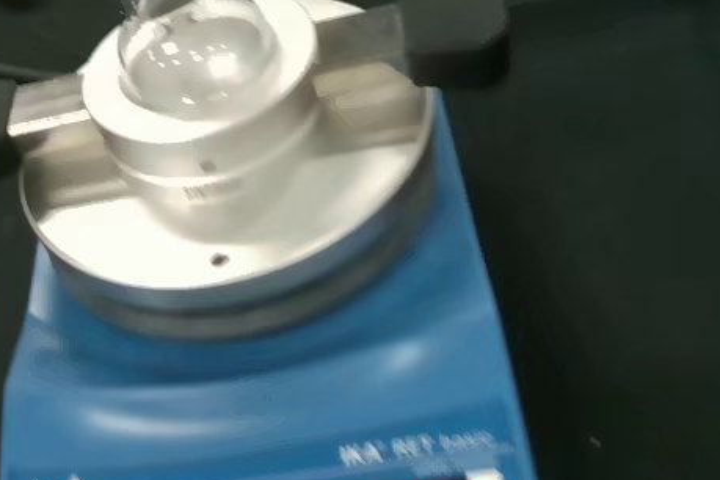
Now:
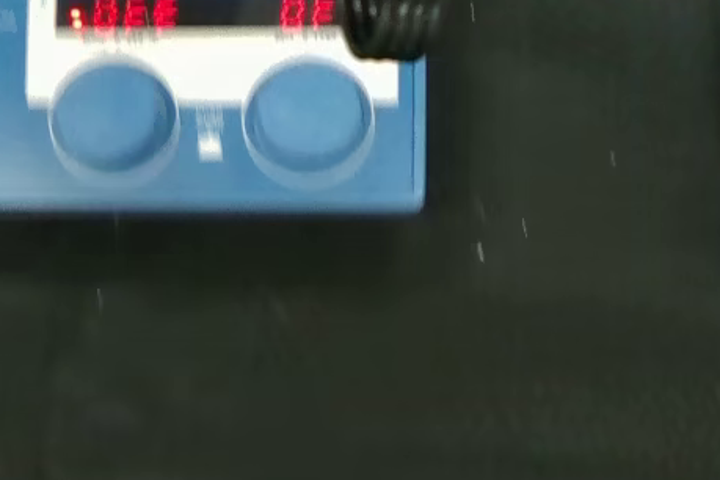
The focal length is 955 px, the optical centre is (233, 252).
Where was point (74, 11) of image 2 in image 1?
out of view
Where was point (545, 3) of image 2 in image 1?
[674, 432]
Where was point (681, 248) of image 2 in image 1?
out of view
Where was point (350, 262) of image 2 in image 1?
out of view
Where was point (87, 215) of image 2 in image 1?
out of view
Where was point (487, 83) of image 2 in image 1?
out of view
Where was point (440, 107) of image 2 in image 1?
out of view
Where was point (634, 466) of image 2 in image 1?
out of view
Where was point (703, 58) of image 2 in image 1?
out of view
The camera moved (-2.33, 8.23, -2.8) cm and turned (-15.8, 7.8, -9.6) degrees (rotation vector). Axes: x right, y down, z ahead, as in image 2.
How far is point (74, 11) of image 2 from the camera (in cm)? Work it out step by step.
Match in image 1: out of view, so can't triangulate
Depth by eye ≈ 32.7 cm
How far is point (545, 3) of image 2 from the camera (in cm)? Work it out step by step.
Match in image 1: (674, 432)
Lens distortion: small
With the camera's turn undone = (674, 432) rotated by (15.8, -7.8, 9.6) degrees = (505, 220)
Disparity in y = 220 − 3 = 217 px
Pixels from centre = 220 − 252 = -32 px
Depth = (focal length × move down − pixels from centre × move ahead) / disparity = (955 × 8.23 − (-32) × (-2.8)) / 217 = (7859.65 − 89.6) / 217 = 7770.05 / 217 = 35.8 cm
